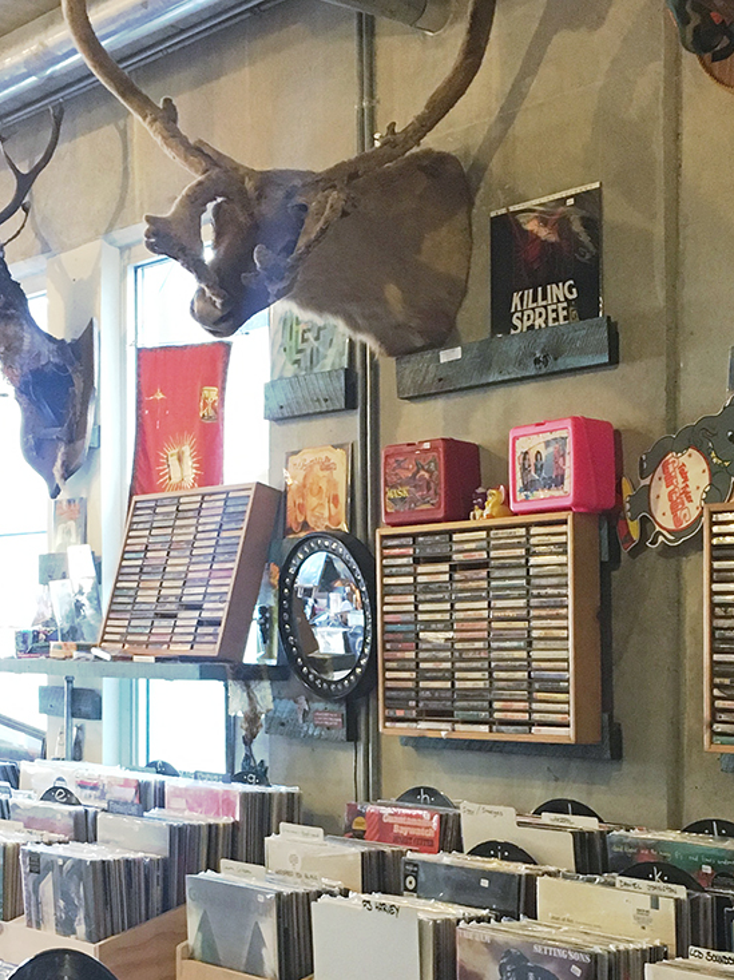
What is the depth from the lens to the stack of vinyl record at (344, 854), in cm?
344.7
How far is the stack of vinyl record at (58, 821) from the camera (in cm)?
422.7
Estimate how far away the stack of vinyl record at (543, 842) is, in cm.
338.5
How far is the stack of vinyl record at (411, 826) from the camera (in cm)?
375.0
